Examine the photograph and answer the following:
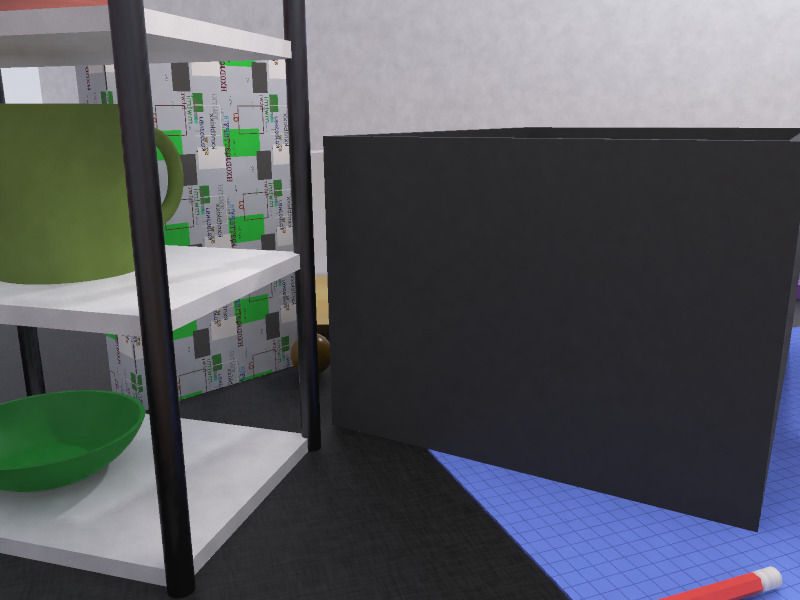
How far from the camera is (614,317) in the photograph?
0.42 meters

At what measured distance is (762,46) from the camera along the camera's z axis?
2950mm

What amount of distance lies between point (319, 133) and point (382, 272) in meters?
3.62

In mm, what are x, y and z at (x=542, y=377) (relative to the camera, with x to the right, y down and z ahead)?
(91, 50, 457)

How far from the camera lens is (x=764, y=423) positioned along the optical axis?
1.296 feet

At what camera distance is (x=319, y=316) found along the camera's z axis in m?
0.85

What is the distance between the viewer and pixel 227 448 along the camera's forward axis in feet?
1.64

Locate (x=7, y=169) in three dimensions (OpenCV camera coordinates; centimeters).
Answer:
(-21.0, -7.0, 38.1)

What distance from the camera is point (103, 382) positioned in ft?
2.14

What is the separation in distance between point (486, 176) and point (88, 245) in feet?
0.78

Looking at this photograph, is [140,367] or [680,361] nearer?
[680,361]

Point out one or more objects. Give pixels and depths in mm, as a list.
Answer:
- bowl (63, 436): 504 mm

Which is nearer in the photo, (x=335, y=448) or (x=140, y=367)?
(x=335, y=448)

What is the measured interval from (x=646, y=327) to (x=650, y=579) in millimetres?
138

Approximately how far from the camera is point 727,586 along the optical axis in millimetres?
348

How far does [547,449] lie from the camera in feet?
1.53

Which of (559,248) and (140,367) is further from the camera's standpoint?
(140,367)

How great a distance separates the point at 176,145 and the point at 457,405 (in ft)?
0.99
